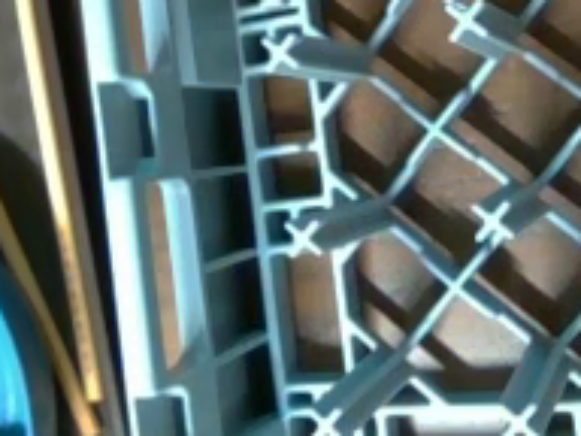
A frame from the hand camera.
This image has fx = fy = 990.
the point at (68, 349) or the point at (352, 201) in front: The point at (352, 201)
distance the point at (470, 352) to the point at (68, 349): 167 mm
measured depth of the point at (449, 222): 356 mm
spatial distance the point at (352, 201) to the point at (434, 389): 73 mm
